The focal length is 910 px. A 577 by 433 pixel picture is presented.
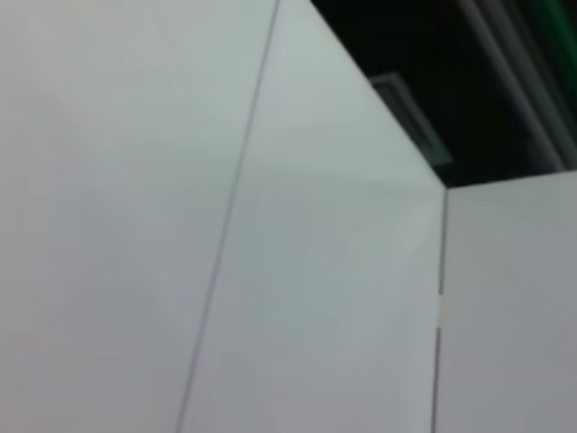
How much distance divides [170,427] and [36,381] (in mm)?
124

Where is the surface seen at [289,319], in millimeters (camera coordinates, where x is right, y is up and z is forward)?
(1, -87, 783)

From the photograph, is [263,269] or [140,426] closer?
[140,426]

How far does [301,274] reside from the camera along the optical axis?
815 millimetres

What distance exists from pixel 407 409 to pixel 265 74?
383 mm

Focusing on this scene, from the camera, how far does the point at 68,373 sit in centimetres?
55.0

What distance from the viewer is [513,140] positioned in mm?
3183

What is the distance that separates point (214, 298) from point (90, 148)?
0.522ft

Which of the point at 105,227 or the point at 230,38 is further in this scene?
the point at 230,38

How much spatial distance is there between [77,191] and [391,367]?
467 millimetres

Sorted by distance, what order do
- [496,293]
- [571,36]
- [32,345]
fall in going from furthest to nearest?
[571,36] > [496,293] > [32,345]

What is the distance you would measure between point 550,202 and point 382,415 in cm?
36.5

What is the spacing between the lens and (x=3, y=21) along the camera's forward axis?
54.9cm

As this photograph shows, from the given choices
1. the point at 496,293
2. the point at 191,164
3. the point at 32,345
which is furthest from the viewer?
the point at 496,293

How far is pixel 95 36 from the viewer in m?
0.618

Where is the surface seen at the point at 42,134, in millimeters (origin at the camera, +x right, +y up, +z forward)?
(-150, 50, 562)

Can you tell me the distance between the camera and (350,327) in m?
0.883

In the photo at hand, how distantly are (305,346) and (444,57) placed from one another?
2258 mm

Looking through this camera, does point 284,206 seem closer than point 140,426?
No

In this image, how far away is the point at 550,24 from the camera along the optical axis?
288.4cm

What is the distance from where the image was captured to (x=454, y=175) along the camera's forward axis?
335.1 cm

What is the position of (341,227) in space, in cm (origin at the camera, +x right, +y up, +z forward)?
(5.2, -1.1, 90.0)

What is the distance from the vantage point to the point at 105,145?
0.610 meters
